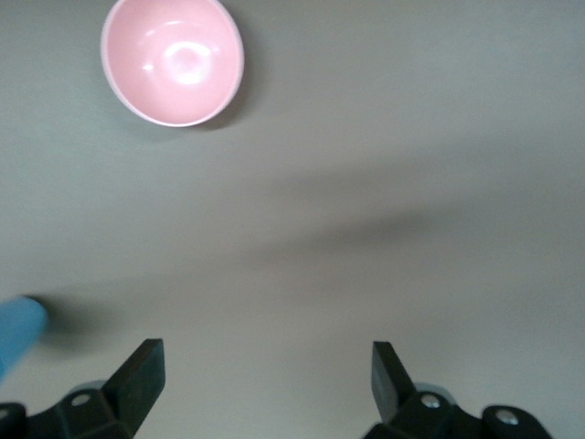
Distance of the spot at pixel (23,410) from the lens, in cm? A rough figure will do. Estimated at 11 cm.
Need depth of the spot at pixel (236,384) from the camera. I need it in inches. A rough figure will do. I'd say 20 in.
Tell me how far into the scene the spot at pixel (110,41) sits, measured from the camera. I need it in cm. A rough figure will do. The spot at pixel (110,41) sits about 35 cm away.
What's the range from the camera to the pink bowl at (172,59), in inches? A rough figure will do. 15 in from the camera.
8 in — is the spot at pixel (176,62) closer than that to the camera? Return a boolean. false
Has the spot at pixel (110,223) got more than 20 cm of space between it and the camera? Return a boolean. true
